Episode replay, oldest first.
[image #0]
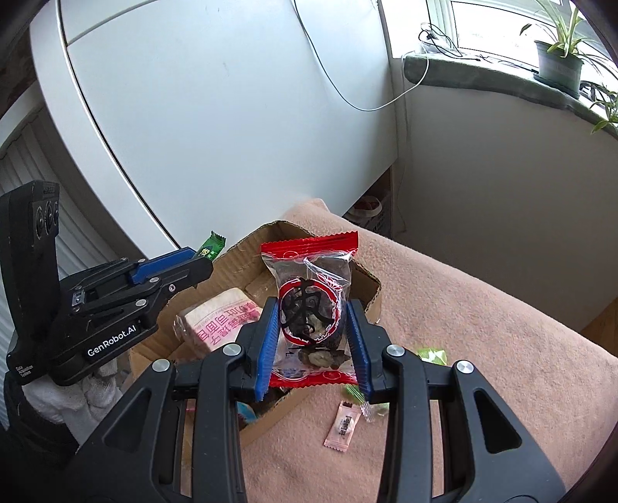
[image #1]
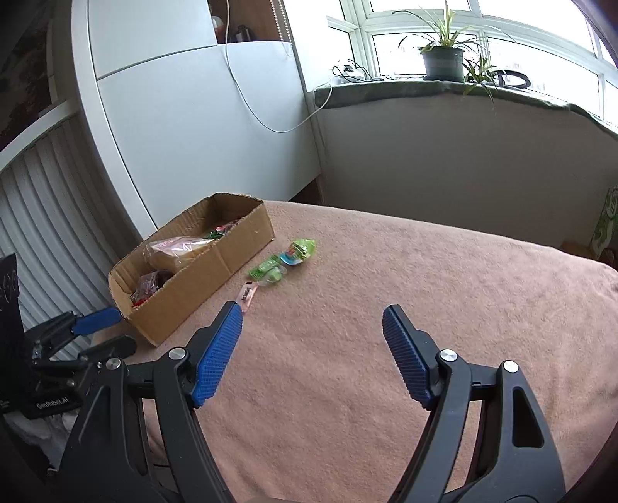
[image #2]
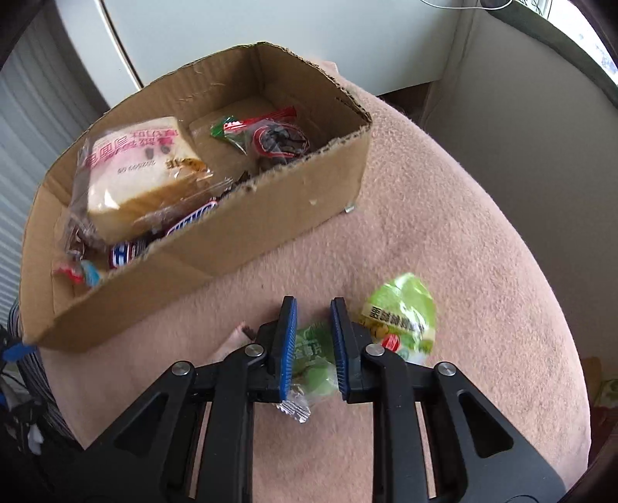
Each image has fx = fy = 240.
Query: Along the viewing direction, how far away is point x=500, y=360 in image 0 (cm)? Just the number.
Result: 16.3
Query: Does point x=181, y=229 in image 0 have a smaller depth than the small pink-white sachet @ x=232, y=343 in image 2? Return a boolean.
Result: false
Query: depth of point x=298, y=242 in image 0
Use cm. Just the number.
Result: 13.1
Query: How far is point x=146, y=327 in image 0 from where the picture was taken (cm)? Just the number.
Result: 10.0
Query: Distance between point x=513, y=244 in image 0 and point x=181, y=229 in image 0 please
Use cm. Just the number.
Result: 80.8
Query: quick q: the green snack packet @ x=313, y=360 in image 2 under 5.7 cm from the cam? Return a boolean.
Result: false
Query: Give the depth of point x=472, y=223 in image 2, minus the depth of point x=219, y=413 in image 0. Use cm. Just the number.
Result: 8.8
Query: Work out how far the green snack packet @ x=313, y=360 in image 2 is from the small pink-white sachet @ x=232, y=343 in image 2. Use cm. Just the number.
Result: 4.5
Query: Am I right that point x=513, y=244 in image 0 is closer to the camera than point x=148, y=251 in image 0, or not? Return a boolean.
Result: false
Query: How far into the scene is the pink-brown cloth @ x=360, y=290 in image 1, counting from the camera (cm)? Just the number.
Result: 25.7
